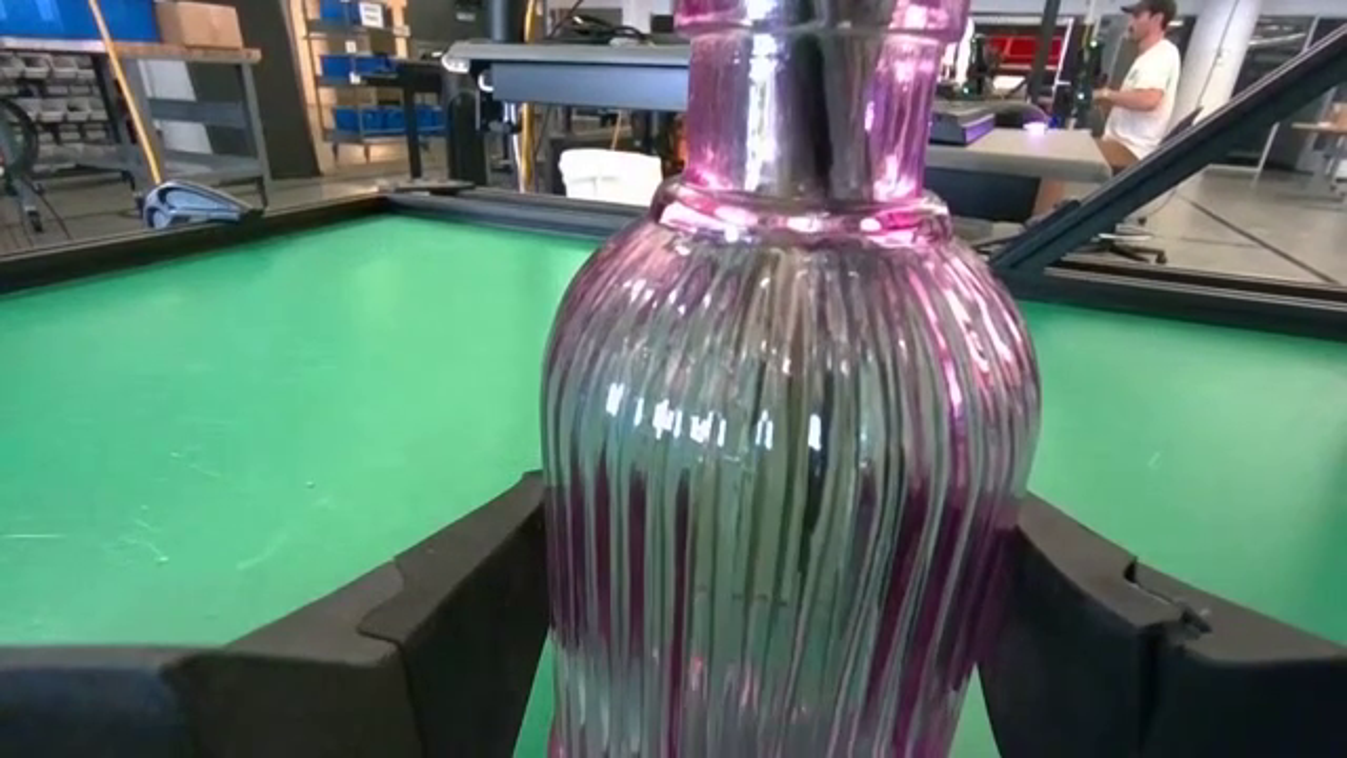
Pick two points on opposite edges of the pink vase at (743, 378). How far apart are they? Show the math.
Physical size ≈ 6.1 cm
Edge pixels: (541, 378), (1038, 378)
Size in the image = 1038 - 541 = 497 px
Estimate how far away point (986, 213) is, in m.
0.680
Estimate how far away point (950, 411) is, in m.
0.074
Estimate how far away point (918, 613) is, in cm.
8.0
